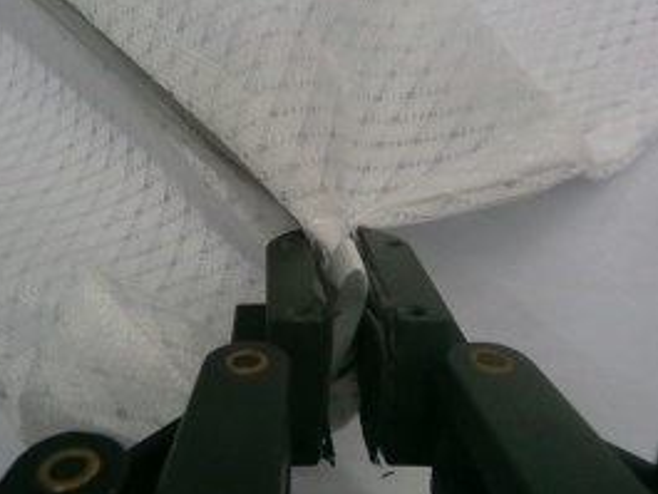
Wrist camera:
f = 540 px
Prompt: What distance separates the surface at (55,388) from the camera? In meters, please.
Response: Roughly 0.109 meters from the viewpoint.

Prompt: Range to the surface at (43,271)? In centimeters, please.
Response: I'd estimate 13.1 centimeters.

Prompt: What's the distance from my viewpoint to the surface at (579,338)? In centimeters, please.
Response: It's 14.4 centimeters away.

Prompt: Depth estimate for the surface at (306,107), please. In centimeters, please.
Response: The camera is 10.9 centimeters from the surface at (306,107).

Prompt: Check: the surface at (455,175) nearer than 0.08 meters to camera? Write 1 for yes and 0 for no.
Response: 0

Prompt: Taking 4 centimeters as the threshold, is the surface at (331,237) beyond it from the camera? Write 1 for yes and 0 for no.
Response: 1

